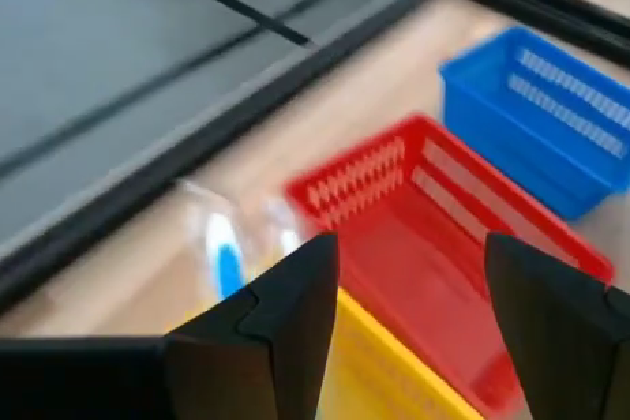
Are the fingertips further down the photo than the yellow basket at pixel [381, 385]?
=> No
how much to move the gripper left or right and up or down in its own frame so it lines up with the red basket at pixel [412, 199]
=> Right 0.016 metres / down 0.065 metres
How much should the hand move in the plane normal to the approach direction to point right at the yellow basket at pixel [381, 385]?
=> Left 0.007 metres / down 0.110 metres
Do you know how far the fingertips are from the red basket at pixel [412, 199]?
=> 0.204 metres
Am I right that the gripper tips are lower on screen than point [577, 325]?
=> No
